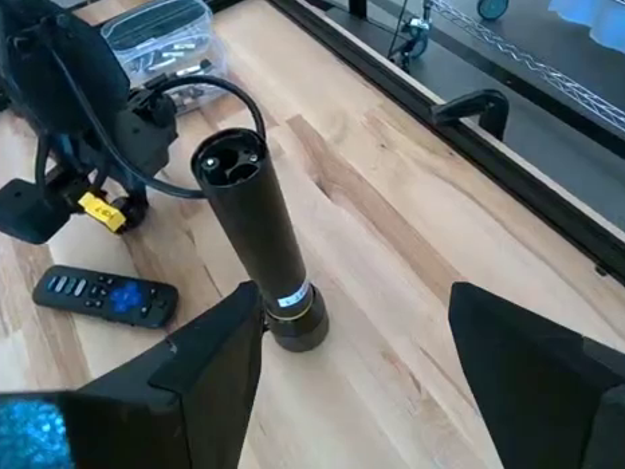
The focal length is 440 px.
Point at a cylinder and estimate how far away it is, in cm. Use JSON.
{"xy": [232, 162], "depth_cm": 20.8}
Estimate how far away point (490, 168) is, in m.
0.427
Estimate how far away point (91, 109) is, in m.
0.292
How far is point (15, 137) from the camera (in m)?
0.551
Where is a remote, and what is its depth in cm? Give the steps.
Location: (122, 299)
Opposite edges: (101, 316), (109, 273)
Size in pixels = sqrt((109 - 101)^2 + (316 - 273)^2) = 44 px
True size ≈ 4.0 cm
Depth = focal length * true size / size in pixels = 440 * 4.0 / 44 = 40.0 cm
